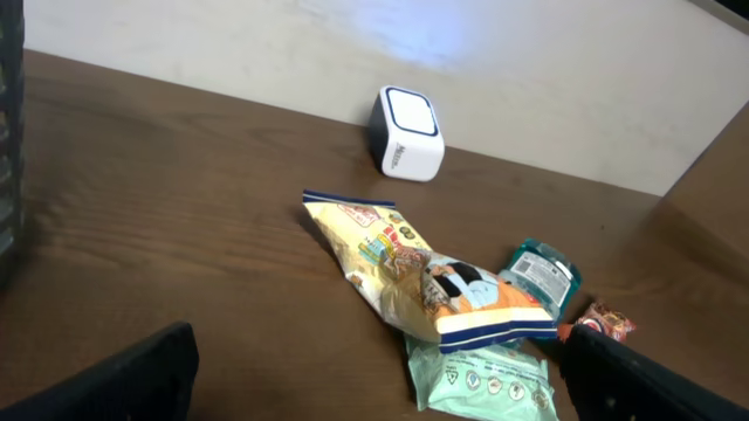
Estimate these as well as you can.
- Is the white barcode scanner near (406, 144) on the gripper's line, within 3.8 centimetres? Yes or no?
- no
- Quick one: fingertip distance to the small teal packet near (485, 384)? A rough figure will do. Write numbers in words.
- twenty centimetres
